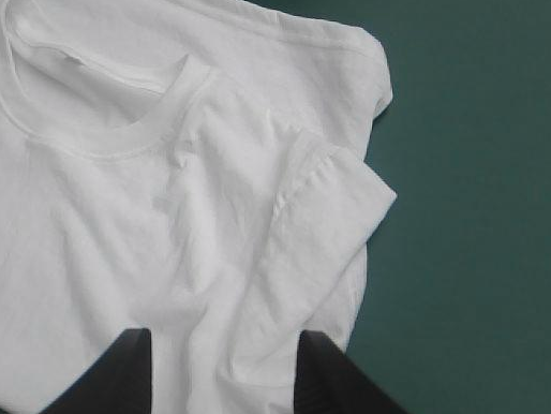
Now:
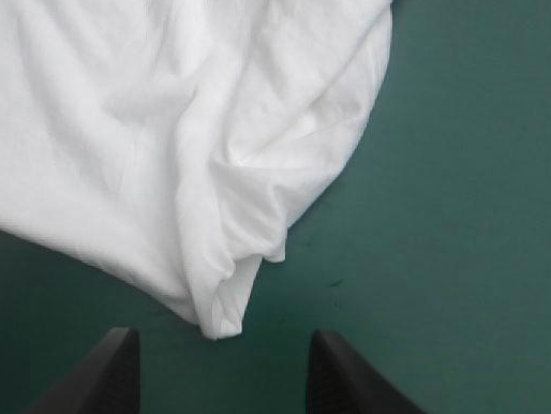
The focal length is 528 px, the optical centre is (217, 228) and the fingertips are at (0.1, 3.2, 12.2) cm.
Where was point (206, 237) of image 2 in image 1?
out of view
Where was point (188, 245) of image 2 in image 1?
out of view
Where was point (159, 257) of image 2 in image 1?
out of view
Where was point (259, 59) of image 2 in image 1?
[259, 283]
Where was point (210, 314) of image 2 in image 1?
out of view
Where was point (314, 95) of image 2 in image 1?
[303, 319]
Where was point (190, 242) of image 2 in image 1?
out of view
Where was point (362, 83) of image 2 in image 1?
[343, 308]
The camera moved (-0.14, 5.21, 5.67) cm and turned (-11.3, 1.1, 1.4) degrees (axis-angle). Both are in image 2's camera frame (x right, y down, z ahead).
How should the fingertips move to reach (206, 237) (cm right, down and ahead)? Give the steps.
In image 1: out of view, so can't triangulate
Depth by eye ≈ 23.1 cm
Right of the camera = (x − centre x) × depth ÷ focal length = (206 − 217) × 23.1 ÷ 528 = -0.5 cm
Down from the camera = (y − centre y) × depth ÷ focal length = (237 − 228) × 23.1 ÷ 528 = 0.4 cm
From the fingertips = (right, down, depth) − fingertips = (-0.5, 0.4, 23.1) − (0.1, 3.2, 12.2) = (-0.6, -2.8, 10.9) cm
Would closing now pinch that exact spot? no
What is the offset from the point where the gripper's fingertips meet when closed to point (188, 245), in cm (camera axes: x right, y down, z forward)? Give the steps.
In image 1: out of view, so can't triangulate
Depth by eye ≈ 23.0 cm
Right of the camera = (x − centre x) × depth ÷ focal length = (188 − 217) × 23.0 ÷ 528 = -1.3 cm
Down from the camera = (y − centre y) × depth ÷ focal length = (245 − 228) × 23.0 ÷ 528 = 0.7 cm
From the fingertips = (right, down, depth) − fingertips = (-1.3, 0.7, 23.0) − (0.1, 3.2, 12.2) = (-1.4, -2.5, 10.8) cm
Would closing now pinch that exact spot? no
